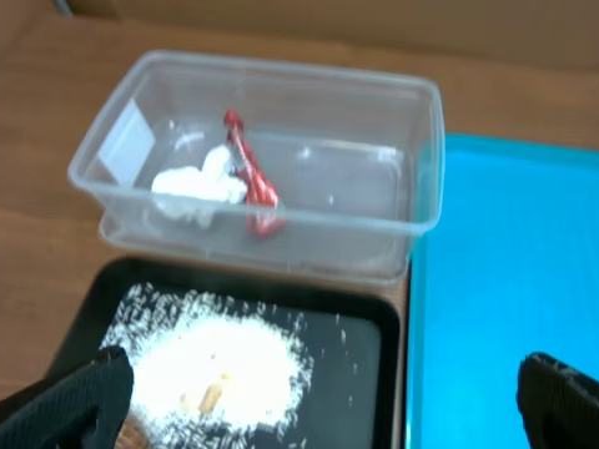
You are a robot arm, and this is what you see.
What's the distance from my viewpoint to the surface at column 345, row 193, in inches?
18.0 in

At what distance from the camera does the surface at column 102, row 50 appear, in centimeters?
63.3 cm

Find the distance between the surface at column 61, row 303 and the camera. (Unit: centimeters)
40.3 cm

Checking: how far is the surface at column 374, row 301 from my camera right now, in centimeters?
36.4 cm

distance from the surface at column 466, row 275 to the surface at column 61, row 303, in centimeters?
39.6 cm

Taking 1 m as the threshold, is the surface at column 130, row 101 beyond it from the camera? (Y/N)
N

